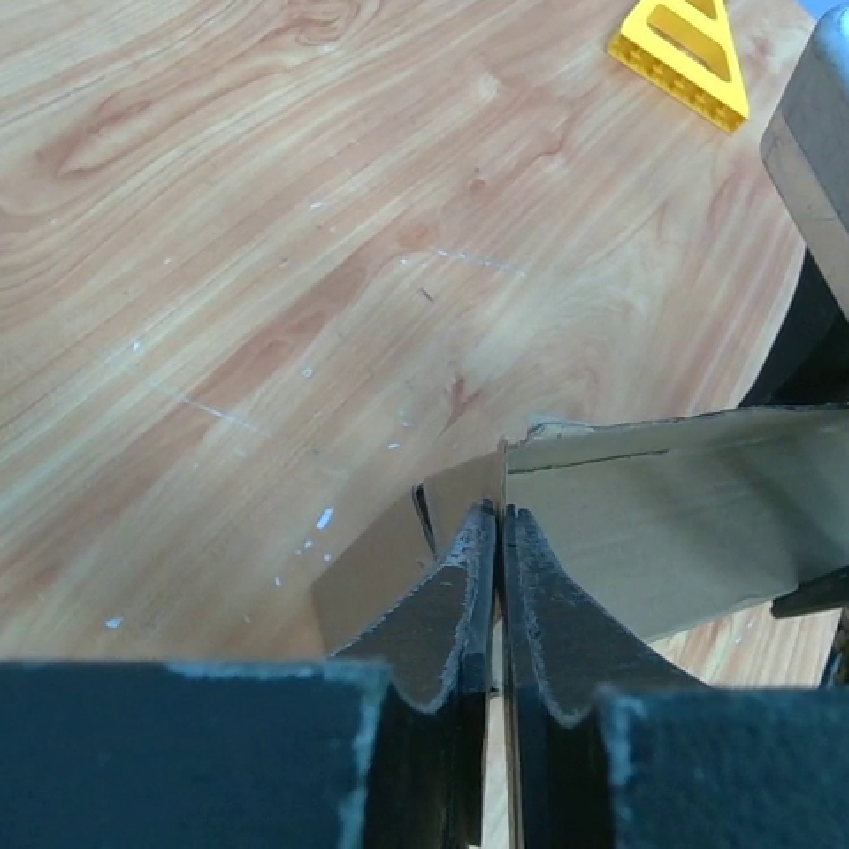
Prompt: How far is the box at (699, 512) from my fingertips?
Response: About 77 mm.

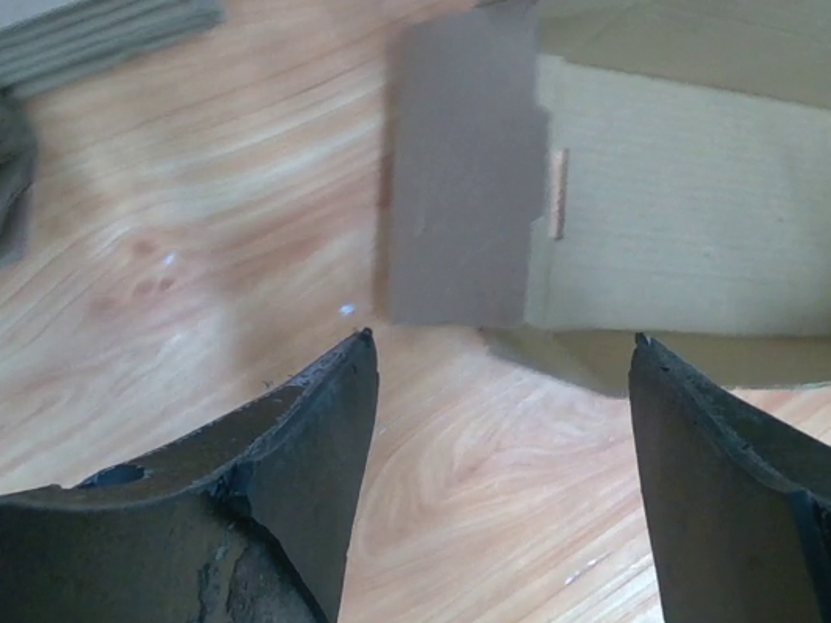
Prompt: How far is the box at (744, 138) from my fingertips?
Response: About 145 mm.

